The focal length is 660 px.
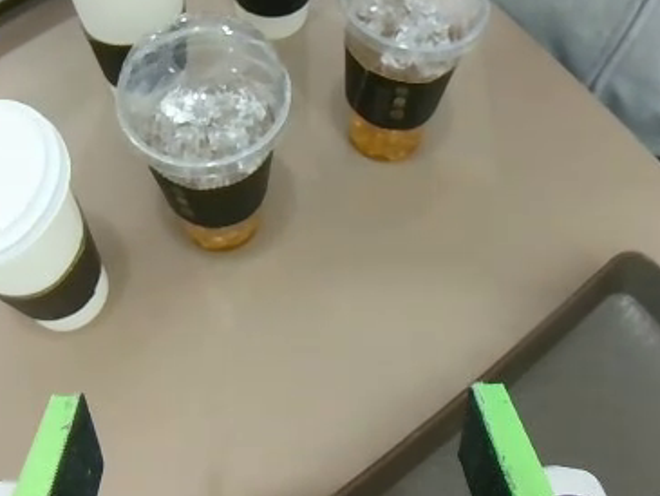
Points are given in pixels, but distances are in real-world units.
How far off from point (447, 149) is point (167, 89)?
25.5 centimetres

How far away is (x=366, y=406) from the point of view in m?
0.413

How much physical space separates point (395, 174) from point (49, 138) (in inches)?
10.34

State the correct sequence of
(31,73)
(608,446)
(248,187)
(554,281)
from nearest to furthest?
(248,187), (608,446), (554,281), (31,73)

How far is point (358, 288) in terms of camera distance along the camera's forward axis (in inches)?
17.53

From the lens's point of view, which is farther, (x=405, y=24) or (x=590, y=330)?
(x=590, y=330)

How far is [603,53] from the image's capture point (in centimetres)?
52.5

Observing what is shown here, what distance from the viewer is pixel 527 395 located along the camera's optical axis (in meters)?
0.418

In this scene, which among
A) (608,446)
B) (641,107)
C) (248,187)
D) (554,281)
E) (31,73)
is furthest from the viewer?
(641,107)

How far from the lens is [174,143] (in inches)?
12.10

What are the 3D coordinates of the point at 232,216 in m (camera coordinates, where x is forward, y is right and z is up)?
(0.388, -0.058, 0.018)

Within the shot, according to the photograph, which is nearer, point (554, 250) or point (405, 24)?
point (405, 24)

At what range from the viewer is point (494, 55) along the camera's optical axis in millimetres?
537

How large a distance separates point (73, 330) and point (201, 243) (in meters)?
0.107

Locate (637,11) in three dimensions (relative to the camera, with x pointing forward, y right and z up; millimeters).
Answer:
(464, 248, 187)

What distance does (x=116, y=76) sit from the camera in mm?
451

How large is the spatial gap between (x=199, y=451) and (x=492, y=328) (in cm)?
21.1

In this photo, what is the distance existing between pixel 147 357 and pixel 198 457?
2.87 inches

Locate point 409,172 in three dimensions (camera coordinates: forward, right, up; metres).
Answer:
(0.483, 0.059, 0.056)

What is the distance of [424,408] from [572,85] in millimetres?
307

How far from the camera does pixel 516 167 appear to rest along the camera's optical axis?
1.614ft

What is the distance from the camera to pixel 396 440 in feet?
1.329

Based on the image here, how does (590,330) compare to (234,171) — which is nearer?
(234,171)
